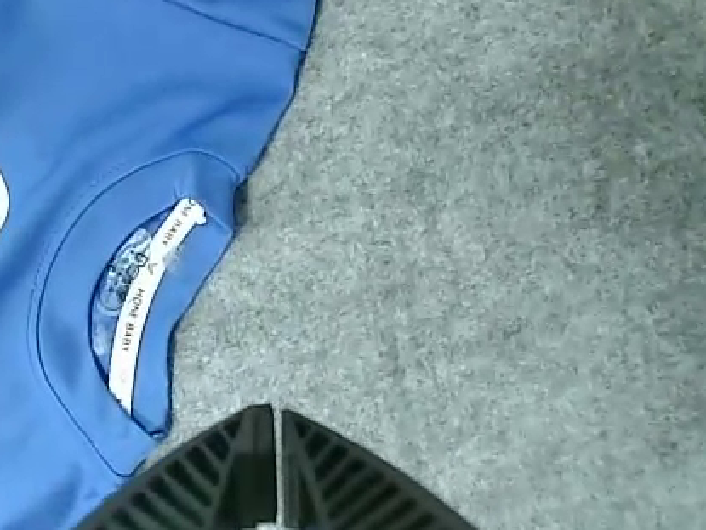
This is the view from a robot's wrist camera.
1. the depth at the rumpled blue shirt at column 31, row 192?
26.2 cm
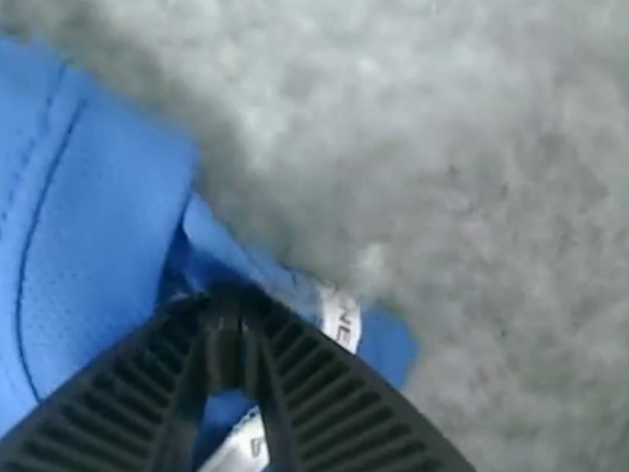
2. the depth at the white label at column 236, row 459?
12.6 cm
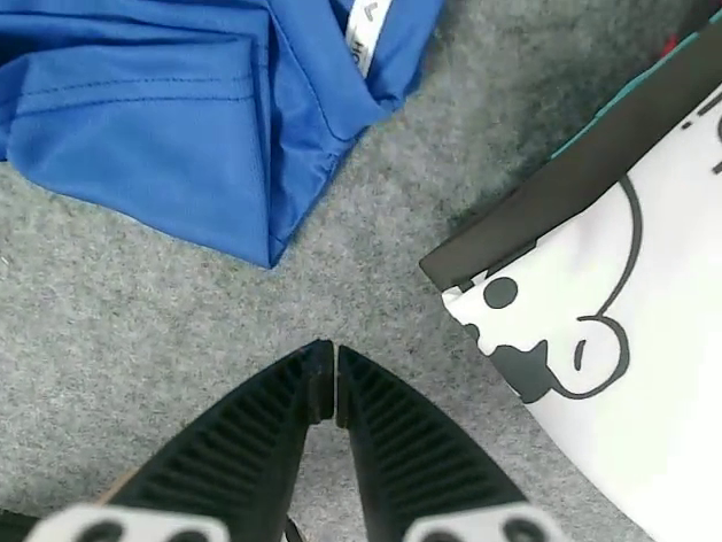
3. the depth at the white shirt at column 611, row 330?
16.4 cm
